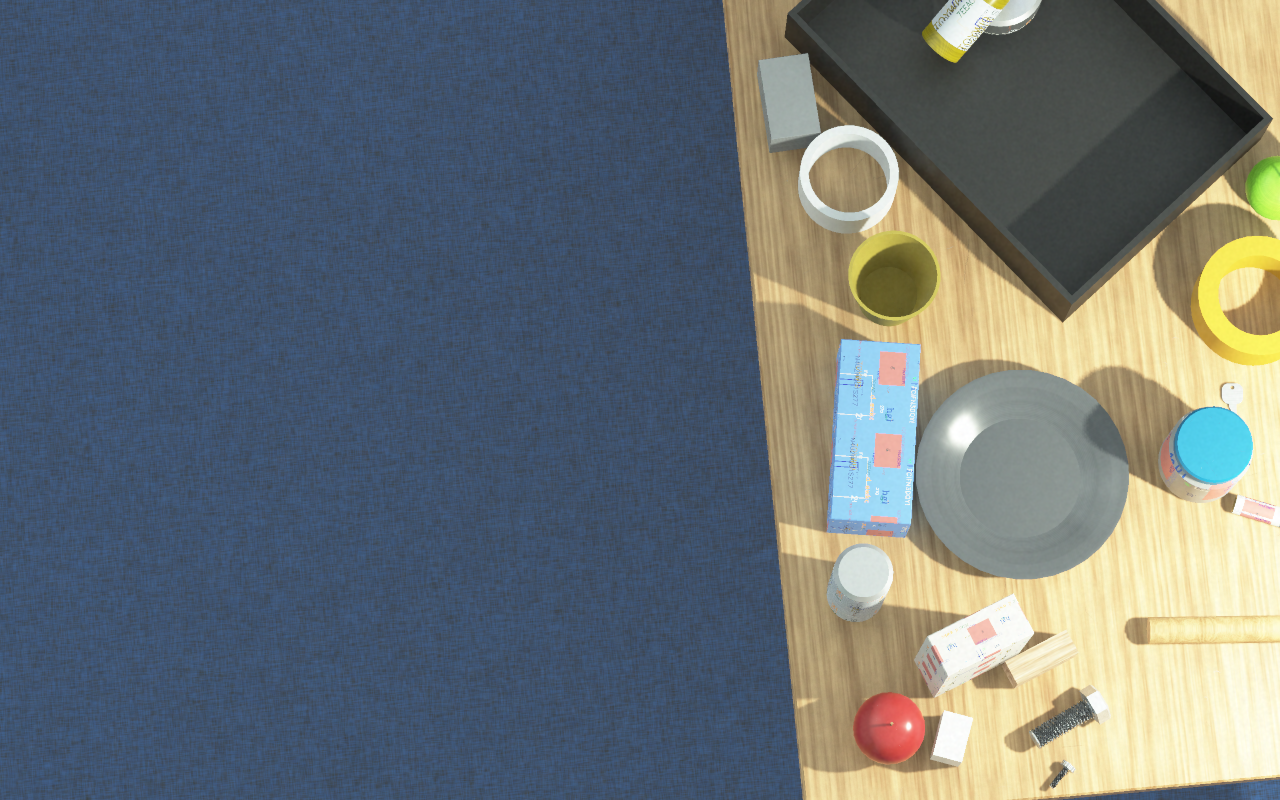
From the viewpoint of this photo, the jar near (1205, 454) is 3.34 meters away.
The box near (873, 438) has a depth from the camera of 3.36 meters.
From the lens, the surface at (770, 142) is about 3.46 meters away.
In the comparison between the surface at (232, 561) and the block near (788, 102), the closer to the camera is the block near (788, 102).
